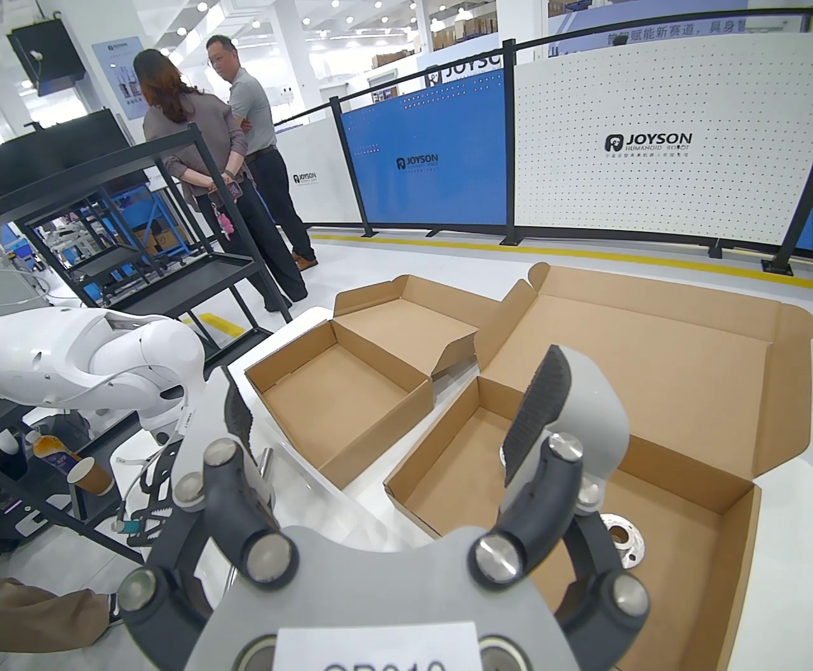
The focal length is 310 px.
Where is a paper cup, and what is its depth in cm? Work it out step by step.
Position in the image: (89, 476)
Edges: (75, 464), (104, 493)
Apparent size = sqrt((104 - 75)^2 + (493 - 464)^2) = 41 px
Actual size ≈ 9.3 cm
Depth = focal length * actual size / apparent size = 310 * 9.3 / 41 = 70.3 cm
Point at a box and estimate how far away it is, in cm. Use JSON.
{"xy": [709, 373], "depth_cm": 34.0}
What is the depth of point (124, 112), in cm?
245.1
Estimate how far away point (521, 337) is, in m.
0.472
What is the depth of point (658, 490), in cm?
32.7
